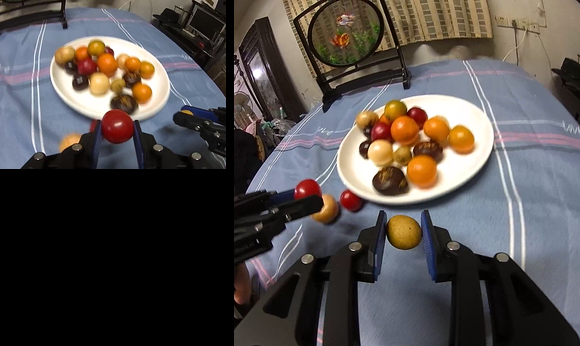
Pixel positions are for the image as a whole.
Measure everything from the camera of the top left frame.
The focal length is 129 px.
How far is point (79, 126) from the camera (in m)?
0.195
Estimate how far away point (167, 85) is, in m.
0.259
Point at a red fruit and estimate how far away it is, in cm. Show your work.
Position in the image: (117, 126)
Endpoints: (101, 127), (133, 125)
Apparent span = sqrt((133 - 101)^2 + (127 - 125)^2) = 32 px
Physical span ≈ 2.8 cm
Depth = focal length * physical span / apparent span = 129 * 2.8 / 32 = 11.3 cm
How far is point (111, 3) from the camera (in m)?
1.015
